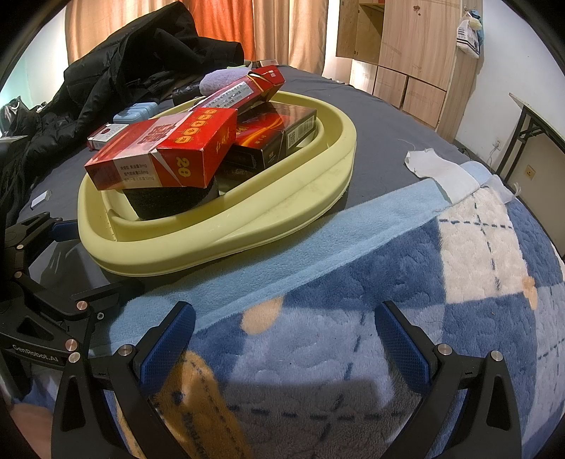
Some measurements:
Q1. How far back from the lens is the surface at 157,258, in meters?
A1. approx. 0.095 m

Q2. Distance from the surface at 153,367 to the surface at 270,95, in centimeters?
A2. approx. 21.8 cm

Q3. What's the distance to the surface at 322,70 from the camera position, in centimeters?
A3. approx. 165.7 cm

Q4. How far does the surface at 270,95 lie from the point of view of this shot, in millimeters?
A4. approx. 172 mm

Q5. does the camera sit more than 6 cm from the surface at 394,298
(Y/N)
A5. Y

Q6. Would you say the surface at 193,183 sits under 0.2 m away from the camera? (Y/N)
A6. Y

